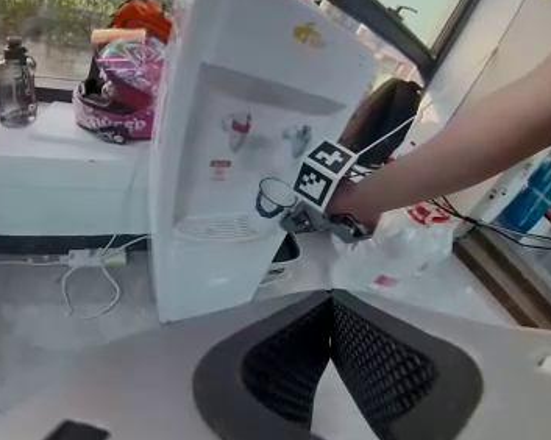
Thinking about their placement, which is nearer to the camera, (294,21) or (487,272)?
(294,21)

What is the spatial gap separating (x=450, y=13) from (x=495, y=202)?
116.0cm

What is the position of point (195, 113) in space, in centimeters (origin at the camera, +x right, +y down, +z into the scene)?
(-10.8, -13.3, 28.8)

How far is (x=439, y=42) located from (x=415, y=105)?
502mm

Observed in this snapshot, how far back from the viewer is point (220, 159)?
1.276 ft

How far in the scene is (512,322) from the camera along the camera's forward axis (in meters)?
1.18

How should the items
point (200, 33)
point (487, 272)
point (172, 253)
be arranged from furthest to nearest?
1. point (487, 272)
2. point (172, 253)
3. point (200, 33)

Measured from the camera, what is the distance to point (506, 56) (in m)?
0.64

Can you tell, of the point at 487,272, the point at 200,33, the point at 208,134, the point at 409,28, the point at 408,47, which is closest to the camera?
the point at 200,33

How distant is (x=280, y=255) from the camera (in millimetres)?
897

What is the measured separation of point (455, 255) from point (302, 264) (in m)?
1.36

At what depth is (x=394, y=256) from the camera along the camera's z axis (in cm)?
82.1

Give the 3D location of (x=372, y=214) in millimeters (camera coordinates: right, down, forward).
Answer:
(141, -5, 331)

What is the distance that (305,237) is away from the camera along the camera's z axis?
45.75 inches

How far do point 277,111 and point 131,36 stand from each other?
49.1 centimetres

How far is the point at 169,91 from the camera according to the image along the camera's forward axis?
25.4cm

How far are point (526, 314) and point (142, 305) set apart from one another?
2.27 m

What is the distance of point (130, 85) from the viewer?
498 mm

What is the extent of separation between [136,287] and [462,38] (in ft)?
6.33

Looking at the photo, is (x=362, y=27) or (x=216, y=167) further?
(x=362, y=27)

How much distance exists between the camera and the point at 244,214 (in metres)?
0.50

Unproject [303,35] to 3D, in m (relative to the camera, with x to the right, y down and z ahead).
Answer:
(0.025, -0.228, 0.236)

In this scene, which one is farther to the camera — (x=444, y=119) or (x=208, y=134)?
(x=444, y=119)
